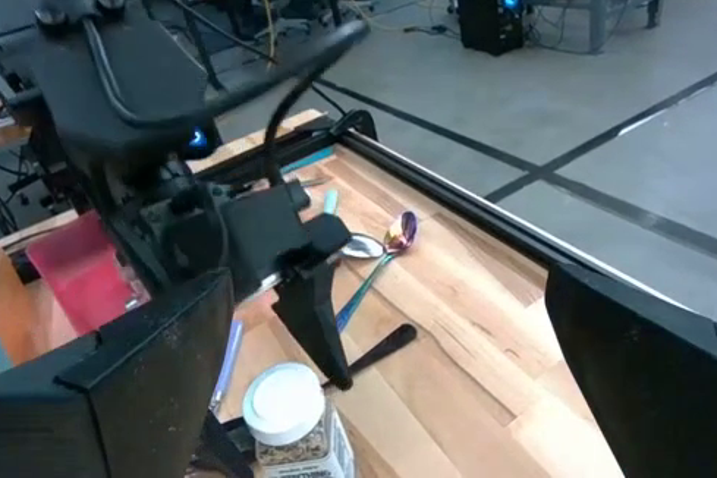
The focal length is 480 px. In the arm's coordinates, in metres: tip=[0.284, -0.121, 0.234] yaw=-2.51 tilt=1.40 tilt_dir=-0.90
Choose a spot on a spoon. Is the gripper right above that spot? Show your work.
Spoon: at (389, 236)
Going straight down, the gripper lands: below the picture
Error right in the picture ≈ -0.030 m
Error up in the picture ≈ 0.348 m
Picture right, in the arm's axes = (cos(yaw), sin(yaw)) = (cos(-2.51), sin(-2.51)) = (-0.807, -0.590)
Picture up, in the arm's axes = (-sin(yaw), cos(yaw)) = (0.590, -0.807)
Move = error right · picture right + error up · picture up = -0.030 · (-0.807, -0.590) + 0.348 · (0.590, -0.807) = (0.230, -0.263) m
Goal = tip + move = (0.284, -0.121) + (0.230, -0.263) = (0.514, -0.384) m
Length of the move = √(0.230² + (-0.263)²) = 0.349 m
Lined up (within 0.02 m)? 0.349 ≥ 0.02, so no
